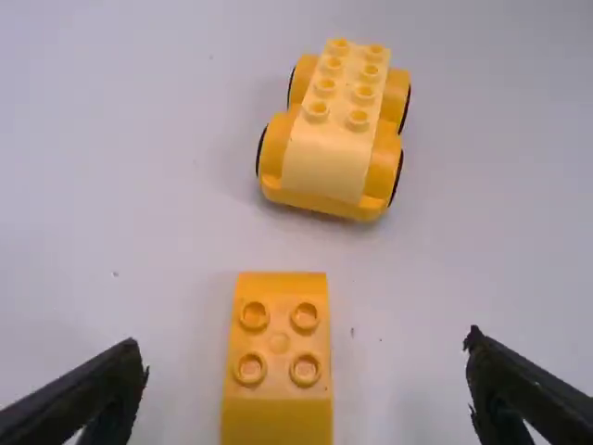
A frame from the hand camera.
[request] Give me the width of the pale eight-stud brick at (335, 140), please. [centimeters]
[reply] 3.1 centimeters
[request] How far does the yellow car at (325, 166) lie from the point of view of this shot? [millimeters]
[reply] 139 millimeters
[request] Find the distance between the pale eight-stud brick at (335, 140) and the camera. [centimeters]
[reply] 14.0 centimeters
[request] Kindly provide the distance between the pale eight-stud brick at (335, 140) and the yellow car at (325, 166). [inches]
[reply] 0.4 inches
